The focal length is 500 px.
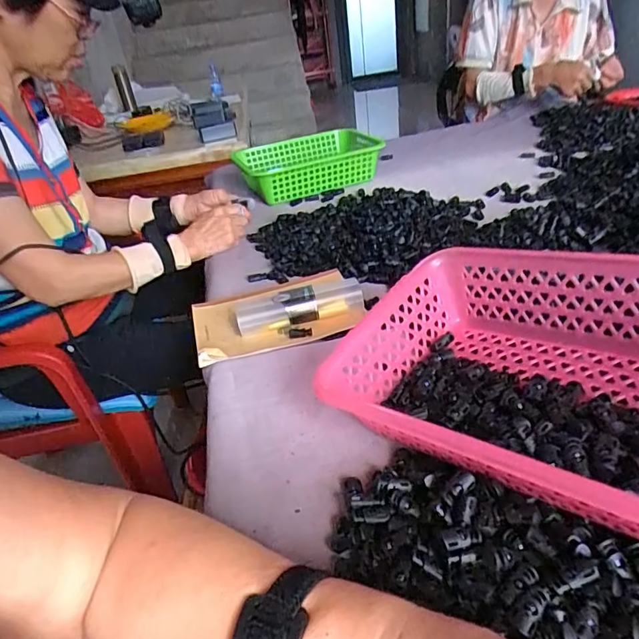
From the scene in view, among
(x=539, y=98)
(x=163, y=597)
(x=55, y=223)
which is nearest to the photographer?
(x=163, y=597)

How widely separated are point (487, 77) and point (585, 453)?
4.182ft

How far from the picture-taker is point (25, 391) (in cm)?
79.5

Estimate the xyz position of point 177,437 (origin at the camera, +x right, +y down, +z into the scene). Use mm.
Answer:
(-250, 206, 869)

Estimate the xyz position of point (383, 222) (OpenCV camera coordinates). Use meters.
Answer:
(0.098, -0.149, 0.763)

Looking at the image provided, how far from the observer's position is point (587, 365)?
16.23 inches

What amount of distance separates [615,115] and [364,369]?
1.03 m

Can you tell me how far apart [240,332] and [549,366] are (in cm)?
35.1

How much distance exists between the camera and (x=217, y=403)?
495mm

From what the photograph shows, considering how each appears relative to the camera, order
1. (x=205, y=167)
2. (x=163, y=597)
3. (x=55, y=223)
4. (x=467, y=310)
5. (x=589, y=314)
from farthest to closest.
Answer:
1. (x=205, y=167)
2. (x=55, y=223)
3. (x=467, y=310)
4. (x=589, y=314)
5. (x=163, y=597)

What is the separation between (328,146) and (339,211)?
13.98 inches

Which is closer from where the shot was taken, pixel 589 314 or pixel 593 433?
pixel 593 433

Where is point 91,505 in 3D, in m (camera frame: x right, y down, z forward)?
(-0.139, 0.114, 0.302)

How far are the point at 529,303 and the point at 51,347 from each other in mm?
631

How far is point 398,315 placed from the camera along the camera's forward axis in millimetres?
471

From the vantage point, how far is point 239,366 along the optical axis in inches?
21.61

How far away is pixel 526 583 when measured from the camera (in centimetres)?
28.4

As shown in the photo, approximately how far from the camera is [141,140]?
7.278 feet

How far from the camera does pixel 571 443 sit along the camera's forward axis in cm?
31.5

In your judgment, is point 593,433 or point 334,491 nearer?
point 593,433

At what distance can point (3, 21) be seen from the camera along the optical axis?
0.66 meters

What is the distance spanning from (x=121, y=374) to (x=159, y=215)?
32.9cm
